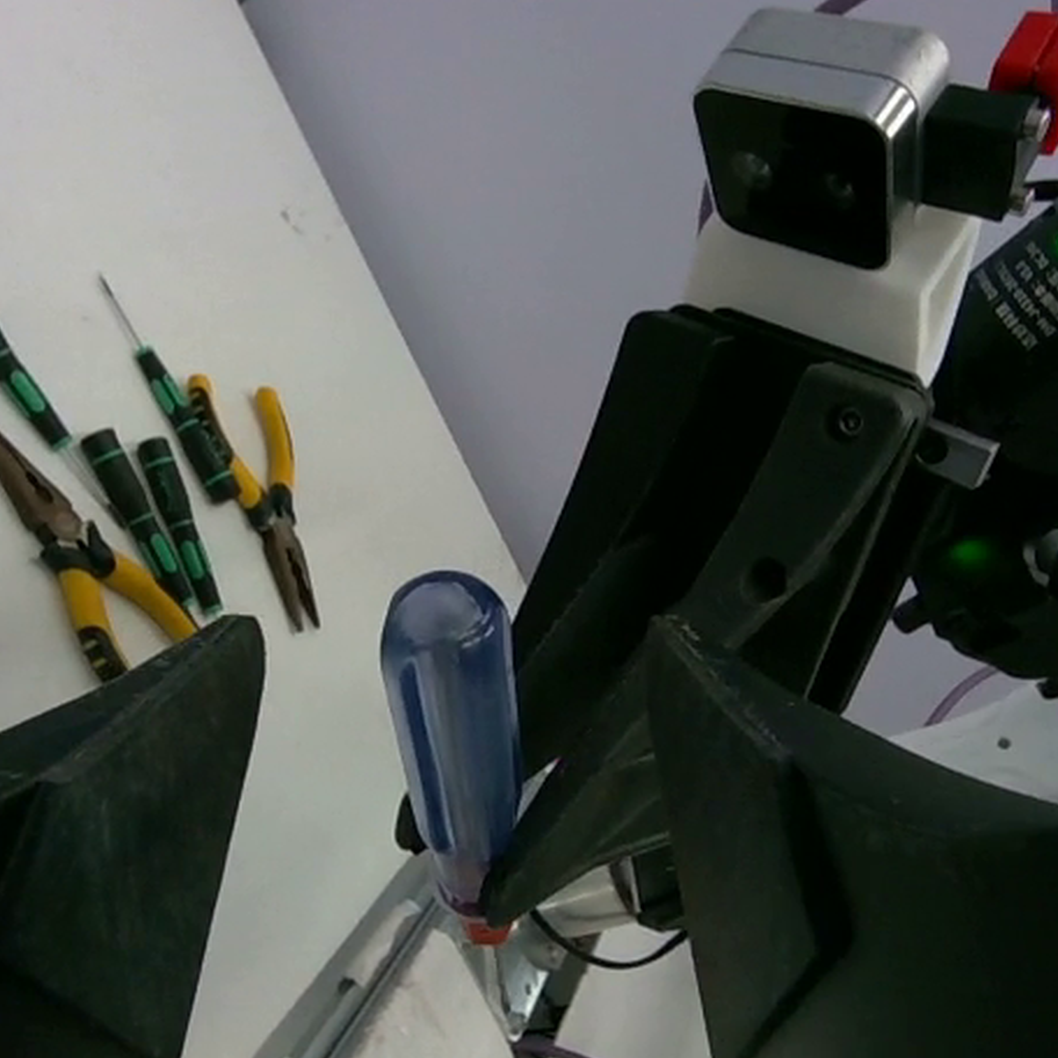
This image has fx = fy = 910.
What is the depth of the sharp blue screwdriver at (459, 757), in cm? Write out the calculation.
Physical size ≈ 2.0 cm
Edges: (405, 762), (519, 753)
Apparent size = √((519 - 405)² + (762 - 753)²) = 114 px
Depth = focal length · physical size / apparent size = 910 · 2.0 / 114 = 16.0 cm
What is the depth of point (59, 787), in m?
0.08
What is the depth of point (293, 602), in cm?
53.3
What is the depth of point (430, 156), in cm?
82.6
